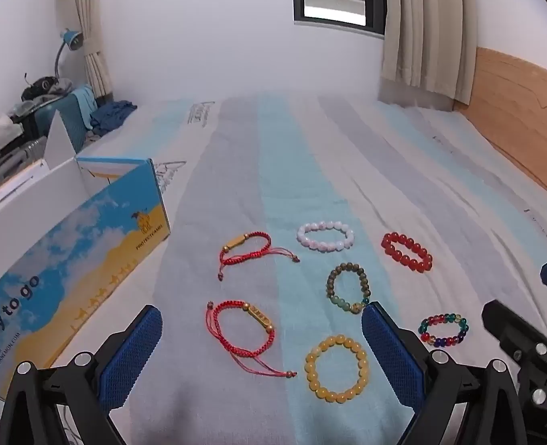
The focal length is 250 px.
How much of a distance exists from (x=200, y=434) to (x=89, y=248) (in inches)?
8.40

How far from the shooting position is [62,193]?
32.7 centimetres

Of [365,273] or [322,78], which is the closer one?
[365,273]

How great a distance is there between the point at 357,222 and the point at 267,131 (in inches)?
20.11

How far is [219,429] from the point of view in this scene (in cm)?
14.4

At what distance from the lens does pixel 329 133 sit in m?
0.771

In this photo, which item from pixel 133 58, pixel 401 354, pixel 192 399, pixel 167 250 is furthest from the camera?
pixel 133 58

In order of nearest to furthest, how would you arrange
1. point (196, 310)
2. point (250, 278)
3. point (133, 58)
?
point (196, 310) → point (250, 278) → point (133, 58)

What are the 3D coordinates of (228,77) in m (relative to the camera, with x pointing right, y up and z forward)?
(-0.212, 0.715, 1.051)

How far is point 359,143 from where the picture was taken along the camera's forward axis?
0.719 meters

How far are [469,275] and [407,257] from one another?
122 mm

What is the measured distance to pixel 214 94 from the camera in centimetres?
109.5

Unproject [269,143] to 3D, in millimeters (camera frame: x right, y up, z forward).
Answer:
(-11, 223, 673)

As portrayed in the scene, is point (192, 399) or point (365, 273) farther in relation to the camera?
point (365, 273)

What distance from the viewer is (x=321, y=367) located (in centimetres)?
20.0

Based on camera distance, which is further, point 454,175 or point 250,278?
point 454,175

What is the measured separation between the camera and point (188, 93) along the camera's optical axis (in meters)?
1.072

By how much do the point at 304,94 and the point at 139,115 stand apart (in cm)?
80.2

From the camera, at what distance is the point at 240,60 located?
39.60 inches

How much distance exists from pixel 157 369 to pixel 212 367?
2.11 inches

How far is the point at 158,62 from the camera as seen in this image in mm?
942

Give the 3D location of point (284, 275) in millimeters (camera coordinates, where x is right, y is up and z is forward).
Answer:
(14, -63, 288)

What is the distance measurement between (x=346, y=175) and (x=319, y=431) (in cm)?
48.1
